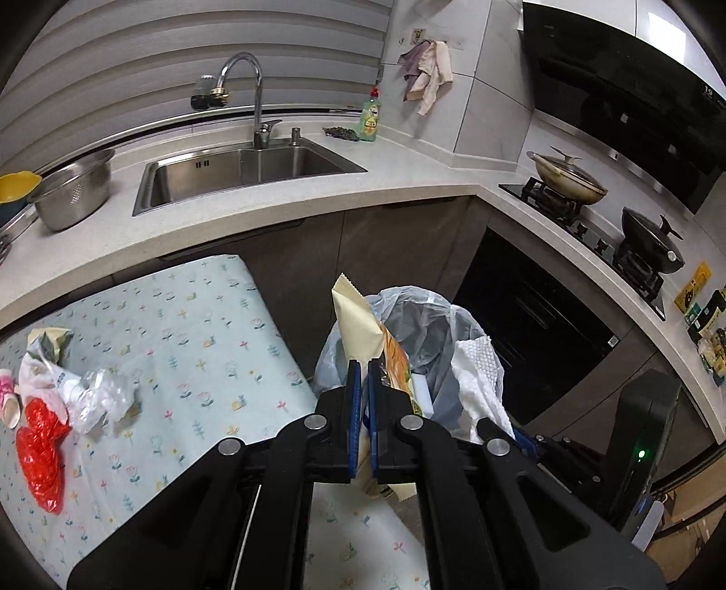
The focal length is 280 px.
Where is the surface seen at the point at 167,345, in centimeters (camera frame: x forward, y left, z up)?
(30.0, 26.0, -6.7)

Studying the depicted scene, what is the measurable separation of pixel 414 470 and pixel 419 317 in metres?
0.403

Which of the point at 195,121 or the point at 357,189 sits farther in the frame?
the point at 195,121

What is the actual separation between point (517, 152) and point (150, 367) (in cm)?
156.0

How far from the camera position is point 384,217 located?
692 mm

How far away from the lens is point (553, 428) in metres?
0.824

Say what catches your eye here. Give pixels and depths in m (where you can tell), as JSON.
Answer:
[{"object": "range hood", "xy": [635, 90]}, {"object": "flowered table", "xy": [204, 345], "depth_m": 0.315}]

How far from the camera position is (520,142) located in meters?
1.070

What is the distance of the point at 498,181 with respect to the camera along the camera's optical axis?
92.7 centimetres

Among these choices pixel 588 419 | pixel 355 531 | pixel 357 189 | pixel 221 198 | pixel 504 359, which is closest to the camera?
pixel 355 531

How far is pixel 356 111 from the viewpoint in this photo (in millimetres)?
1053

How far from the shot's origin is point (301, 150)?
84.5 cm

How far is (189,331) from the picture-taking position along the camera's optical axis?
32.3cm

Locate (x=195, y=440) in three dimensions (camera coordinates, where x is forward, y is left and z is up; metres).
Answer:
(0.226, 0.178, -0.153)

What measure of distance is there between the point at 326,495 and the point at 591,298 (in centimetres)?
83.4

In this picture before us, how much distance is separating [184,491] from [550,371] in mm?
1063

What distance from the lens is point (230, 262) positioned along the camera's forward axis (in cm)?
44.1

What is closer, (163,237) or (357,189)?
(163,237)
